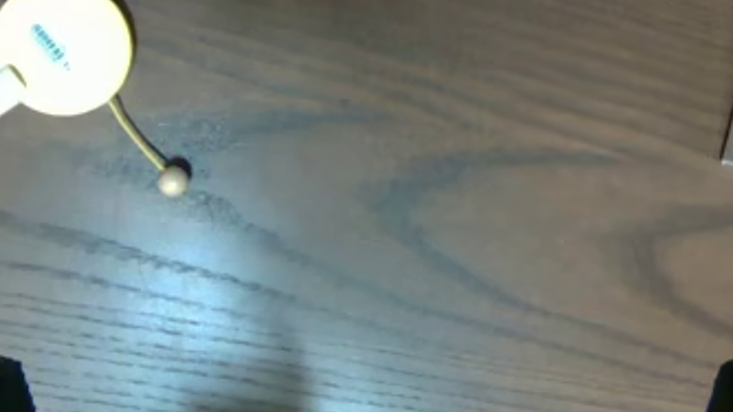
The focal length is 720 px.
- Has point (256,181) got more than 10 centimeters of space between it and the camera?
- yes
- Please give distance of point (256,181) from point (150,406).
- 10.5 centimeters
- Depth estimate for point (150,406), please.
- 30.4 centimeters
- So how far away from us is point (205,142) in this picture?
- 28.1 centimeters
- What is the depth value of point (137,380)?
- 30.0 centimeters
- So how far is point (181,241) from point (97,206)?
- 3.5 centimeters
